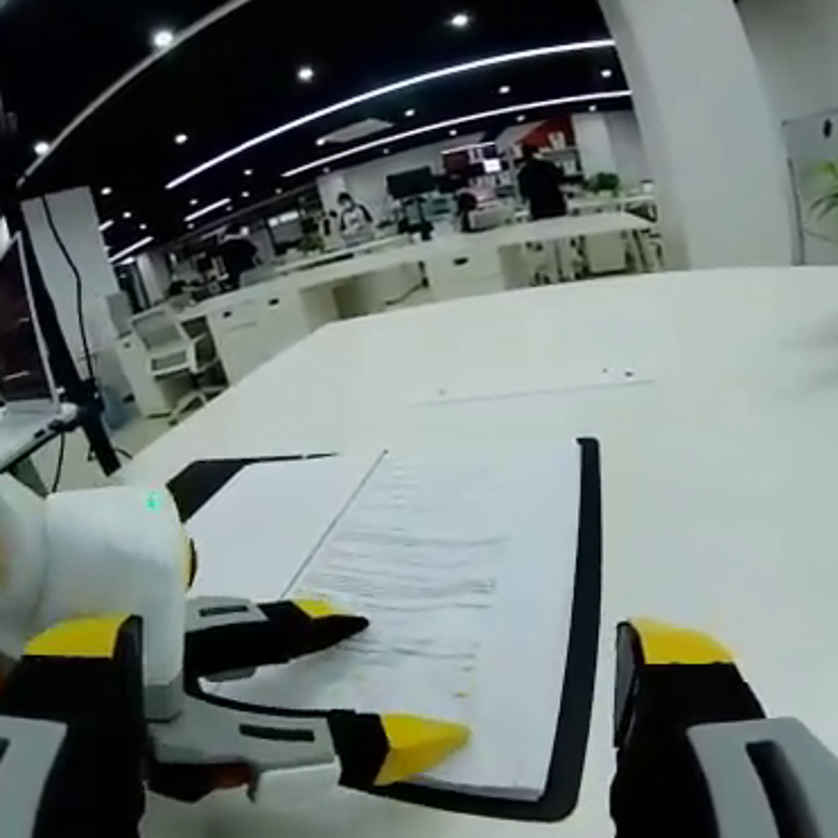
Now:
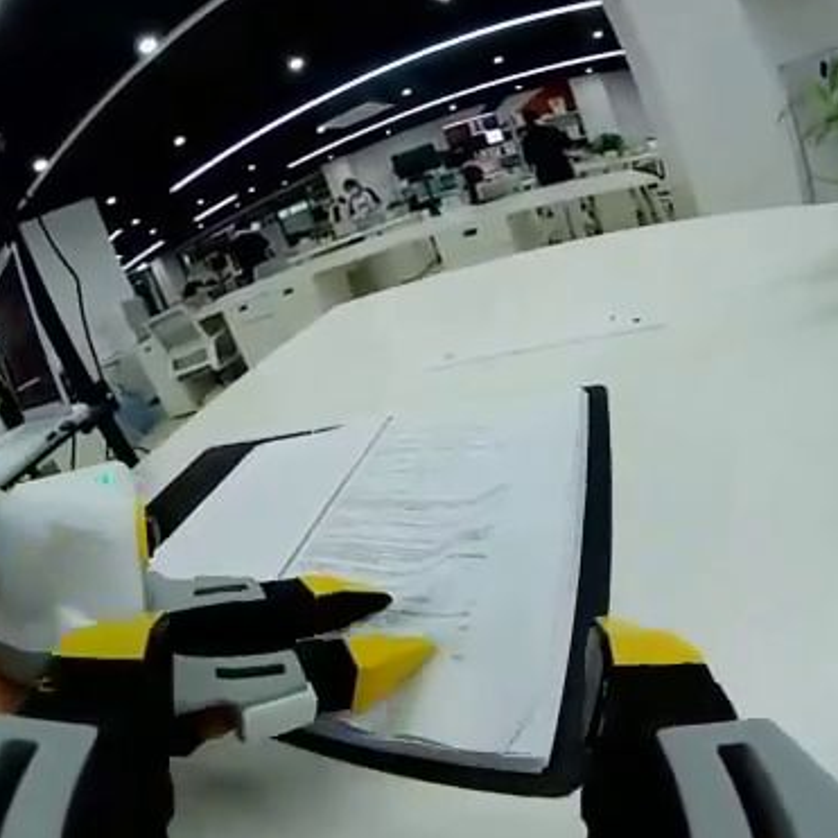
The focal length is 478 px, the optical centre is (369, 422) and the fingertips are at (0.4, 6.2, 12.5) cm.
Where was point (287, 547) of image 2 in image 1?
[286, 575]
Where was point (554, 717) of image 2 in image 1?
[548, 752]
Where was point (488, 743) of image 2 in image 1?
[486, 776]
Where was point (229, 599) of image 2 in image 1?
[233, 620]
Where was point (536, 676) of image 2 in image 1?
[533, 714]
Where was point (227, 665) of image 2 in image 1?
[253, 722]
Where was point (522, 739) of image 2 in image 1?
[520, 772]
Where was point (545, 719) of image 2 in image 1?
[540, 753]
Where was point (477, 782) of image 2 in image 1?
[476, 808]
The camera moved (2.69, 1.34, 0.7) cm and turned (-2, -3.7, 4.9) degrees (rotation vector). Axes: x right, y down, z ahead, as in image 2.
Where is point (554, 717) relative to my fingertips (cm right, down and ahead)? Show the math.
Match in image 1: (548, 752)
Lens distortion: too large to triangulate
Depth by eye ≈ 14.7 cm
Right of the camera ≈ 7.1 cm
Down from the camera ≈ 11.2 cm
From the fingertips = (right, down, depth) - fingertips = (7.1, 11.2, 14.7) - (0.4, 6.2, 12.5) = (6.7, 5.0, 2.2) cm
Between the fingers? no
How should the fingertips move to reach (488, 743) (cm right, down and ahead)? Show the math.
Match in image 1: (486, 776)
Lens distortion: too large to triangulate
Depth by eye ≈ 14.8 cm
Right of the camera ≈ 4.5 cm
Down from the camera ≈ 12.2 cm
From the fingertips = (right, down, depth) - fingertips = (4.5, 12.2, 14.8) - (0.4, 6.2, 12.5) = (4.1, 6.0, 2.3) cm
Between the fingers? no
